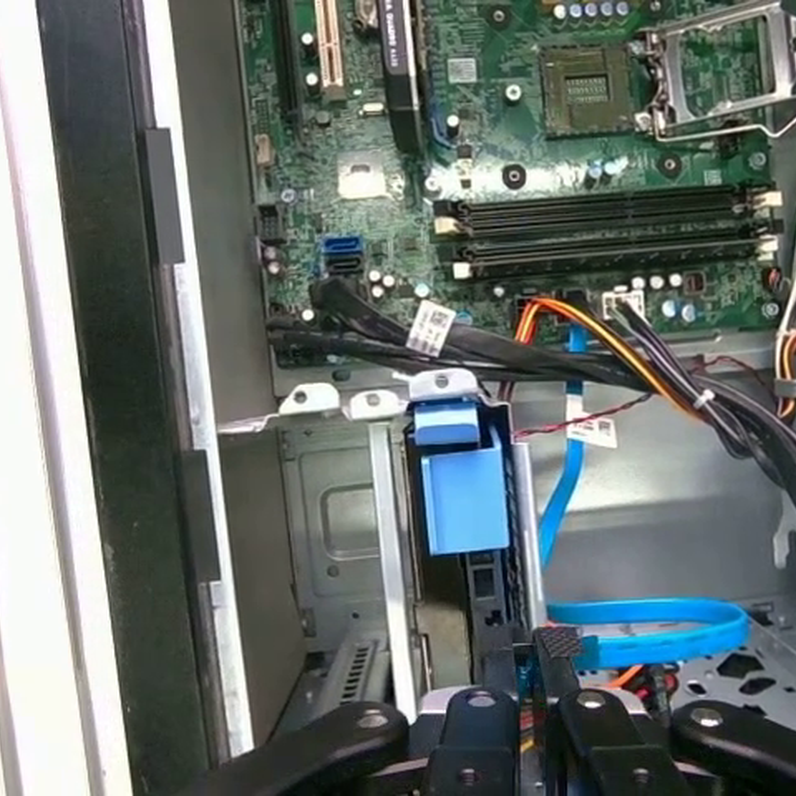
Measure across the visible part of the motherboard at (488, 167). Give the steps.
Physical size ≈ 24.3 cm
Edges: (254, 167), (770, 167)
Apparent size = 770 - 254 = 516 px
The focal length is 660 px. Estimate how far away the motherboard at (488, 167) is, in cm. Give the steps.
Depth = focal length × physical size / apparent size = 660 × 24.3 / 516 = 31.1 cm
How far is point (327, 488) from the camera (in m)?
0.321
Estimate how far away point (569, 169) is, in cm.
31.0
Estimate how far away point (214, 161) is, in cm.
24.1
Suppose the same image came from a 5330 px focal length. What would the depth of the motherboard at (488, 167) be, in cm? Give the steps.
Depth = focal length × physical size / apparent size = 5330 × 24.3 / 516 = 251.0 cm
